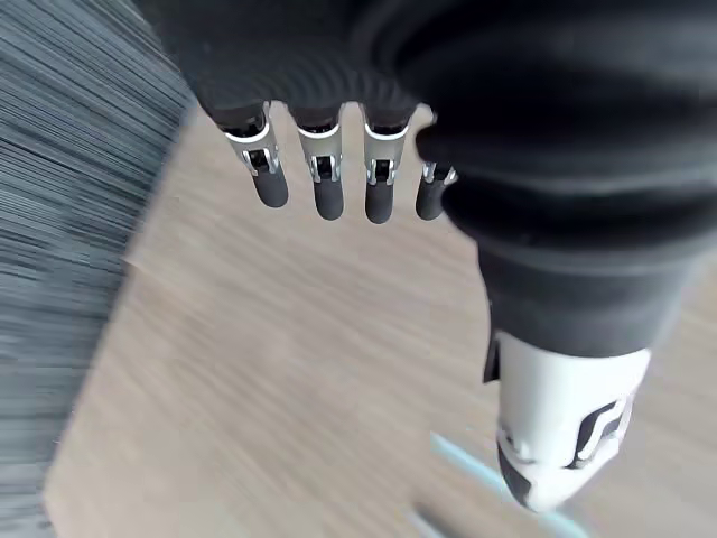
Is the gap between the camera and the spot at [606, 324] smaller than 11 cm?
yes

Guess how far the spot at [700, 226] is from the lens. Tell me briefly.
Roughly 4.7 cm.

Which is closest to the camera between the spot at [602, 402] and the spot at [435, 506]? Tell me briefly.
Looks like the spot at [602, 402].

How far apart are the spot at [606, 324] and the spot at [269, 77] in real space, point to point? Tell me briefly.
Around 8.5 cm.

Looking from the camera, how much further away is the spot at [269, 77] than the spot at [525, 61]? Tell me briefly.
Around 3.2 cm deeper.

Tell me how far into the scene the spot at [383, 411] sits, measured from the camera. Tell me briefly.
31.1 cm from the camera.

